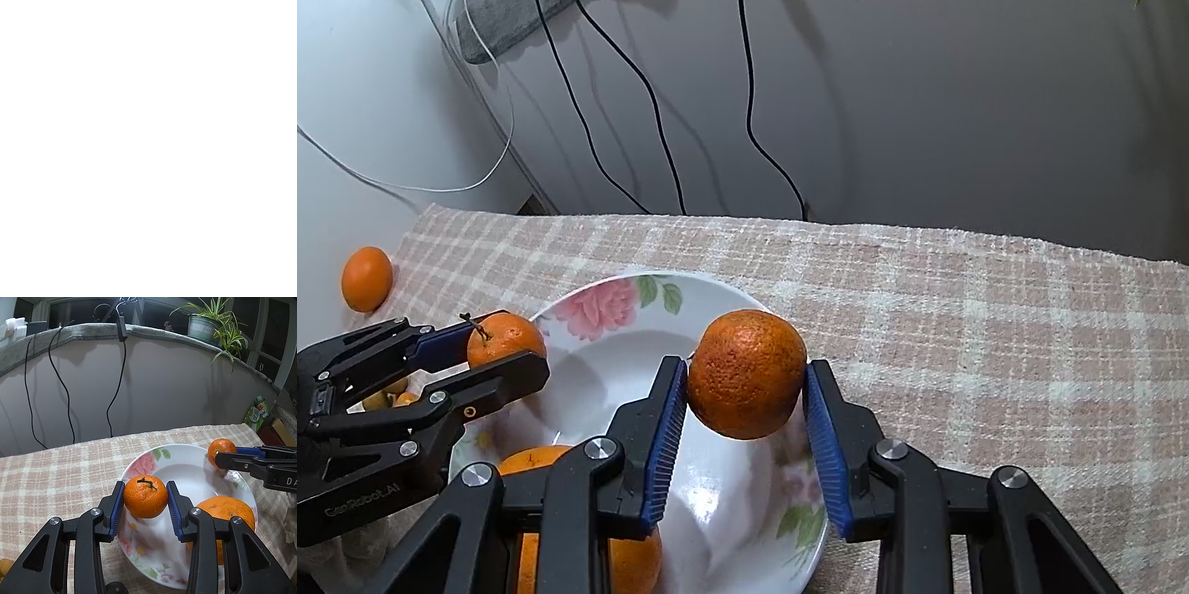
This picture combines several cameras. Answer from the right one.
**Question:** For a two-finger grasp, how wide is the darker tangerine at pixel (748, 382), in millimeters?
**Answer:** about 32 millimeters

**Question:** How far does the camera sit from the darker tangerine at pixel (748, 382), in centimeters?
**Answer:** about 10.5 centimeters

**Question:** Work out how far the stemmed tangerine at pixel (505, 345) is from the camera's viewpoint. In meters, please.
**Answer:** about 0.148 meters

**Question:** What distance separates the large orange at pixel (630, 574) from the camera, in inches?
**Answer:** about 3.7 inches

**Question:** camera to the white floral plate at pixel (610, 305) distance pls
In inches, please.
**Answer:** about 7.7 inches

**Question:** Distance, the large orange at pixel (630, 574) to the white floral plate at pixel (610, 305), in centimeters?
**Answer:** about 12.9 centimeters

